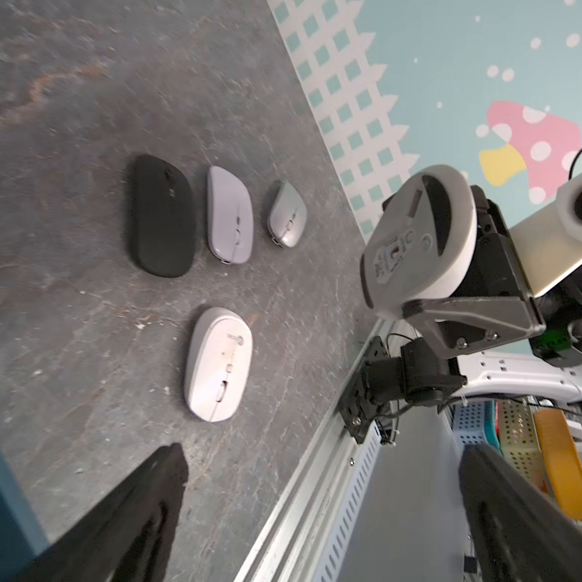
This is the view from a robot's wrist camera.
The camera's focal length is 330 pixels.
Prompt: With sorted(objs, key=lambda o: -o.x), would the black mouse located at [165, 211] appear before or after a detection at the image's centre column?
Response: after

Prompt: To place a caption next to the white mouse located at [220, 344] inside the gap between the white mouse located at [220, 344] and the gripper, should it sit to the right or left of the white mouse located at [220, 344]?
Response: right

Prompt: Which side of the white mouse located at [220, 344] is its near side to the gripper, left or right, as the camera sees it?
Response: right

